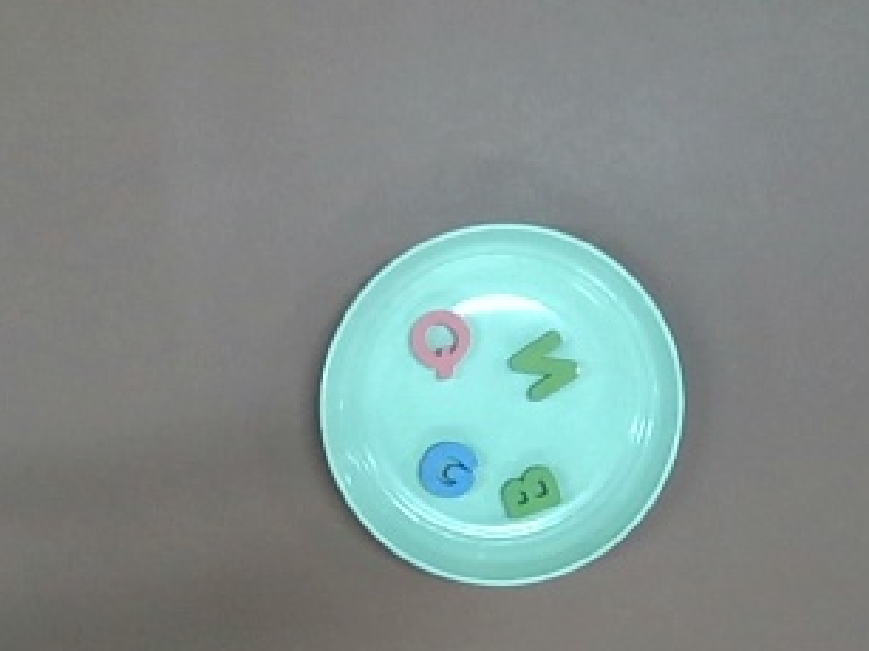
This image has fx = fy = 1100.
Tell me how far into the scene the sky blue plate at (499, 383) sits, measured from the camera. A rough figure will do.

Approx. 61 cm

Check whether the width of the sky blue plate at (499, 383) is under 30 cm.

Yes

